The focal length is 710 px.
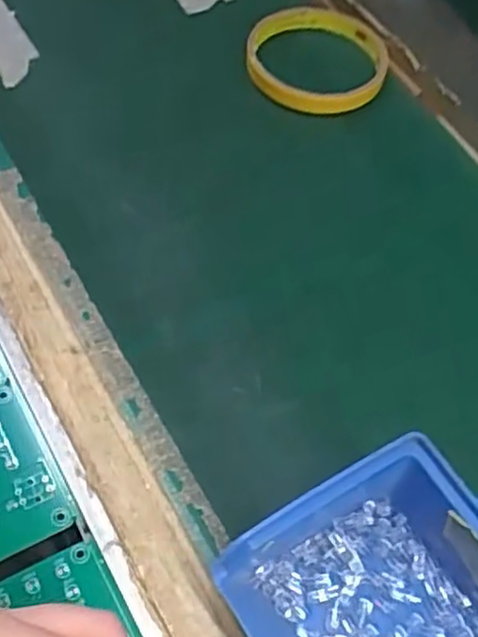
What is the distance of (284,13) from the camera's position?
46.4 centimetres

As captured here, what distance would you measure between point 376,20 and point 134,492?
1.050ft

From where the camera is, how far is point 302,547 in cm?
27.5

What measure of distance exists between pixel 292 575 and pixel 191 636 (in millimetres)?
46

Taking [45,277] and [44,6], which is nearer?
[45,277]

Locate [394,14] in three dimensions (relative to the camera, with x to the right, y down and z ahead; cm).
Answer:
(8.8, -16.9, 43.1)

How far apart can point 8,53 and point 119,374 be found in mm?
247

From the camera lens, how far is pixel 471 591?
0.273 m

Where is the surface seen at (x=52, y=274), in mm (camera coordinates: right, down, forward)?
(-93, -20, 355)

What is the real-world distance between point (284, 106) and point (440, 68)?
0.294 ft

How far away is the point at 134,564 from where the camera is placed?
276 mm

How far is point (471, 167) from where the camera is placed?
0.412m

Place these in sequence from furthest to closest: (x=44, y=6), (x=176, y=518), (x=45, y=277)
(x=44, y=6) > (x=45, y=277) > (x=176, y=518)

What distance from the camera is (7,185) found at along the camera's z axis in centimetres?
38.8

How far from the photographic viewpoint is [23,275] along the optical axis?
355mm

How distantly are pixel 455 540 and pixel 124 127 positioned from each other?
0.993ft

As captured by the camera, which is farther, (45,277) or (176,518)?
(45,277)

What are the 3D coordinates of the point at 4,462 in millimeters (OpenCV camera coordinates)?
(-105, 65, 307)

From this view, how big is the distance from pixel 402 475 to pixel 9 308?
0.200 meters

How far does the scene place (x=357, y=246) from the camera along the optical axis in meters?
0.376

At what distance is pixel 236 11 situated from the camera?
0.487 m

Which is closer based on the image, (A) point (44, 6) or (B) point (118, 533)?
(B) point (118, 533)

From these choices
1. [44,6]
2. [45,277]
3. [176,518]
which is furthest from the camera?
[44,6]
